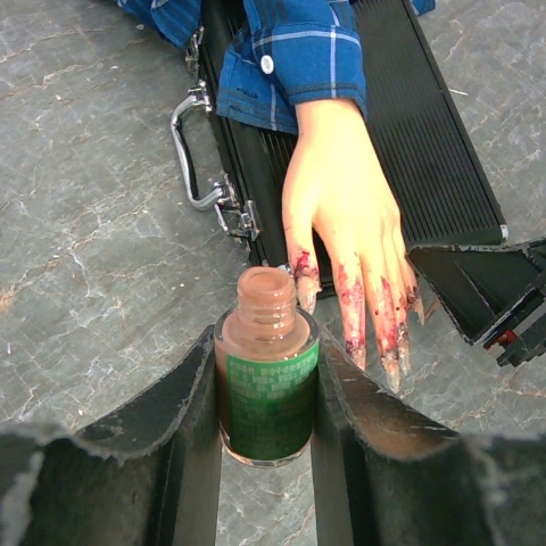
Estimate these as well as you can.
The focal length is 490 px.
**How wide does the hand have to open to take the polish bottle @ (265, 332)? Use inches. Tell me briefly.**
The real width of the polish bottle @ (265, 332) is roughly 0.9 in.

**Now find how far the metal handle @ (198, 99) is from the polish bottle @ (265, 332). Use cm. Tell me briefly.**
The polish bottle @ (265, 332) and the metal handle @ (198, 99) sit about 37.0 cm from each other.

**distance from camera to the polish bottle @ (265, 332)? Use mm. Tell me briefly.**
The polish bottle @ (265, 332) is at a depth of 106 mm.

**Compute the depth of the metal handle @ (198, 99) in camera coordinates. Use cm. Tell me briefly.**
The depth of the metal handle @ (198, 99) is 43.0 cm.

